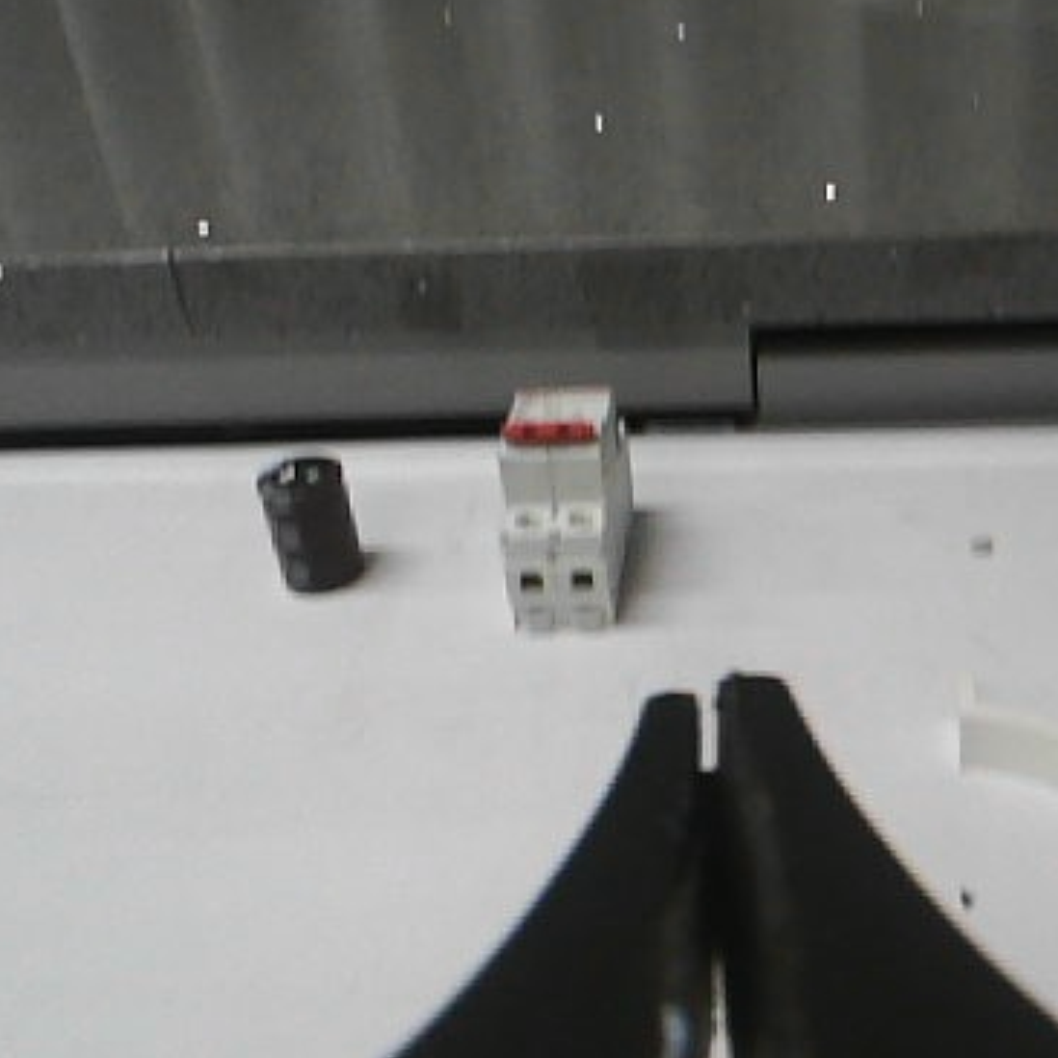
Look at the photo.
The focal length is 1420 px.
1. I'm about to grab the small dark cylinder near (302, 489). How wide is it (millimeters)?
I'd say 28 millimeters.
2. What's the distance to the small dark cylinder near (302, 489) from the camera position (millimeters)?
I'd estimate 502 millimeters.
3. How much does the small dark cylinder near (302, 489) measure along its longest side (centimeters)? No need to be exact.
Approximately 5 centimeters.
